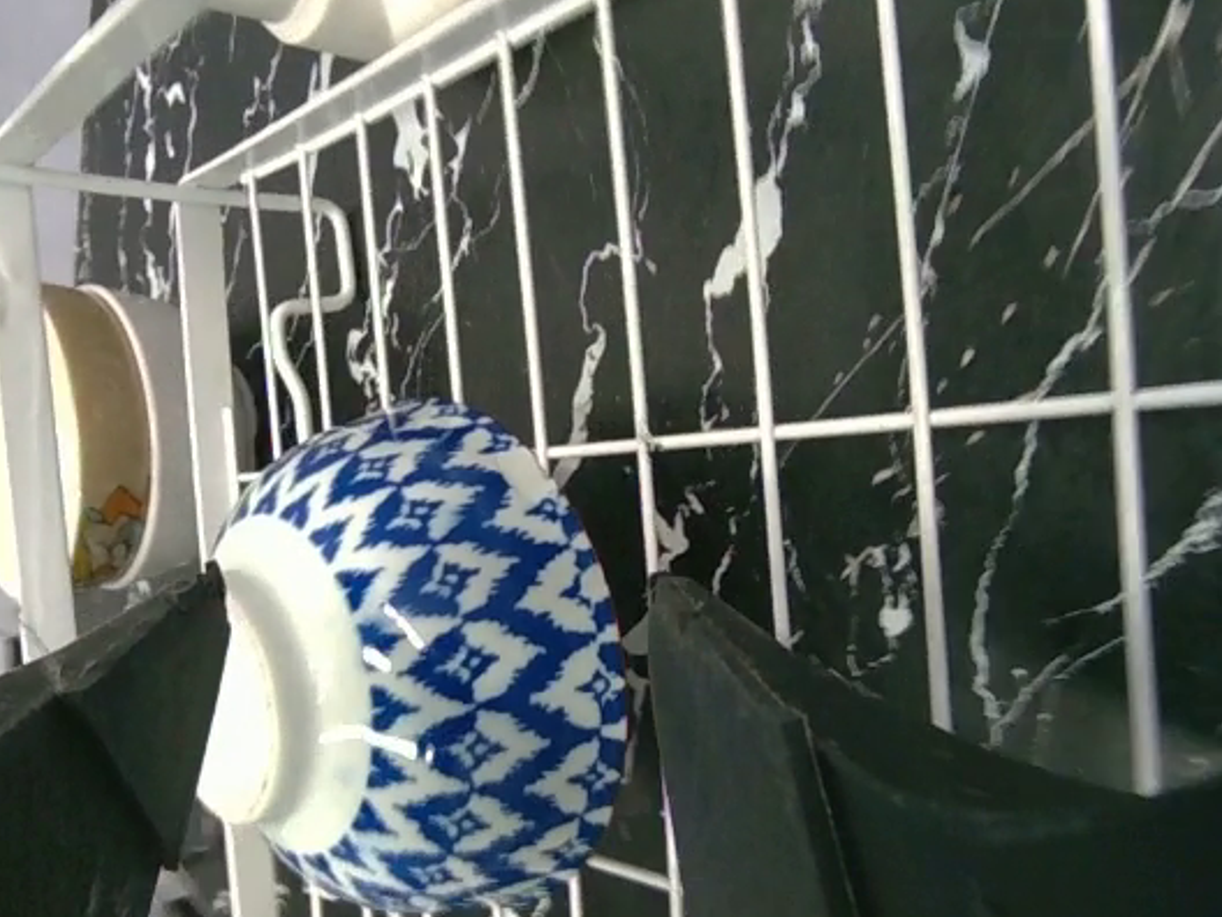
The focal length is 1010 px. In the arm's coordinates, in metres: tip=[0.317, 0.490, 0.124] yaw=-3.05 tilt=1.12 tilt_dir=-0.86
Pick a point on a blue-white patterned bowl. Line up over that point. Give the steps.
Blue-white patterned bowl: pixel (417, 742)
Spot straight below the gripper: (798, 545)
Offset right in the image ≈ -0.025 m
Offset up in the image ≈ -0.031 m
Image right, in the arm's axes = (cos(yaw), sin(yaw)) = (cos(-3.05), sin(-3.05)) = (-0.996, -0.091)
Image up, in the arm's axes = (-sin(yaw), cos(yaw)) = (0.091, -0.996)
Move = offset right · image right + offset up · image up = -0.025 · (-0.996, -0.091) + (-0.031) · (0.091, -0.996) = (0.022, 0.033) m
Target = tip + move = (0.317, 0.490) + (0.022, 0.033) = (0.339, 0.523) m
Length of the move = √(0.022² + 0.033²) = 0.040 m
Lined up before moving (within 0.02 m)? 0.040 ≥ 0.02, so no
